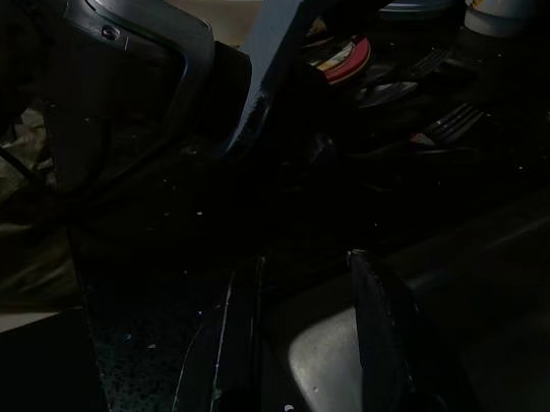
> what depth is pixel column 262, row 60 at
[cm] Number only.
18.8
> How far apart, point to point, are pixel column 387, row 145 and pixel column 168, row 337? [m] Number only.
0.204
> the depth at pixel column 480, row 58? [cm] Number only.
41.8
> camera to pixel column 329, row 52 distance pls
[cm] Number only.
35.9
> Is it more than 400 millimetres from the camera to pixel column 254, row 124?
No.
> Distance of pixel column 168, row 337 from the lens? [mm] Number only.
180
